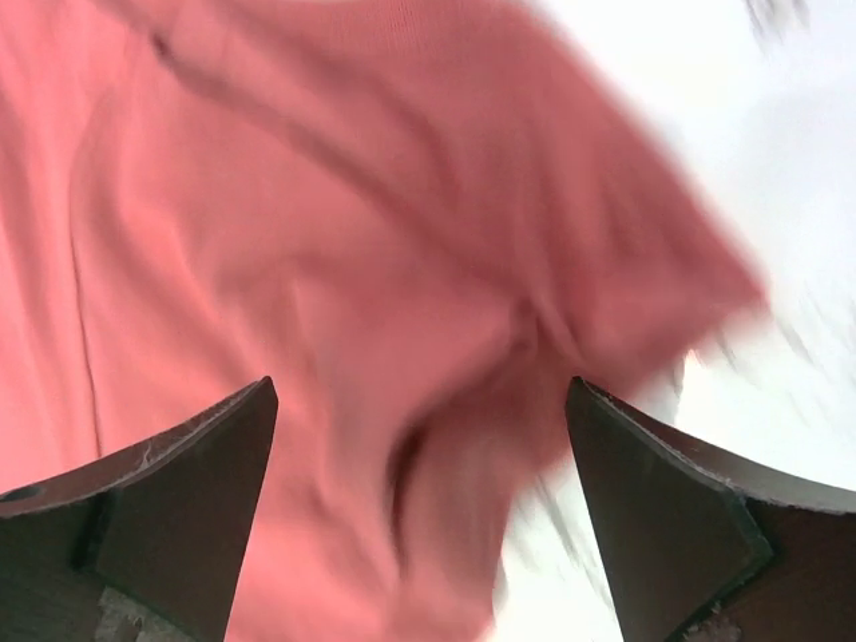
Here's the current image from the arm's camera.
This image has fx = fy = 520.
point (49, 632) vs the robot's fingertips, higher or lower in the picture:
lower
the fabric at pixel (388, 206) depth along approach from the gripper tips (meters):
0.056
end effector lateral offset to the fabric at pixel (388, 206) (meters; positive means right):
-0.010
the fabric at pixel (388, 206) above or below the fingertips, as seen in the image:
above
